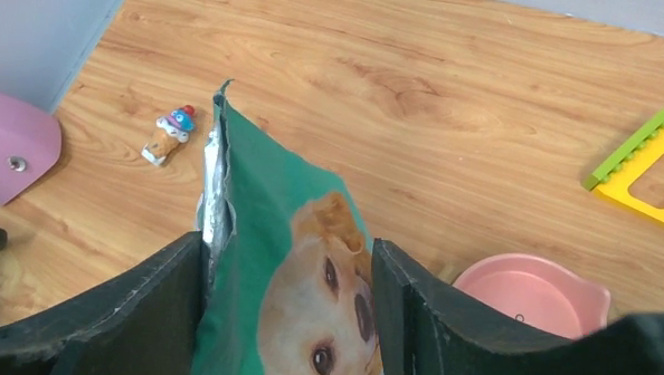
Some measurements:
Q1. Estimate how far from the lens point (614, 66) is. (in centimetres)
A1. approximately 51.9 centimetres

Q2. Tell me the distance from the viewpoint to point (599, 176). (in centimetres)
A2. approximately 45.4 centimetres

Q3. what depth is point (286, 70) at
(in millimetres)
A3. approximately 582 millimetres

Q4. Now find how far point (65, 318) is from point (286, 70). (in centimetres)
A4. approximately 52.8 centimetres

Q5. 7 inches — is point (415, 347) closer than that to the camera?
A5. yes

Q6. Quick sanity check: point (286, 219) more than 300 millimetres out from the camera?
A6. no

